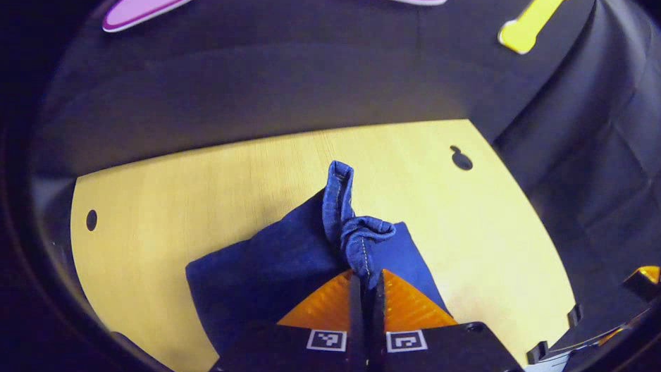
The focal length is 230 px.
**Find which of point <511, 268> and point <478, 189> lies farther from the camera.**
Point <478, 189>.

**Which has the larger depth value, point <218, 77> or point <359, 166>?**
Point <359, 166>.

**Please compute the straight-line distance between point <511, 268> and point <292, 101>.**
About 51.9 cm.

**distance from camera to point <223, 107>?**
About 27.7 cm.

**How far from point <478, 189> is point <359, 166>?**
About 26.0 cm.

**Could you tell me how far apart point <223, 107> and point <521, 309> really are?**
About 66.4 cm.

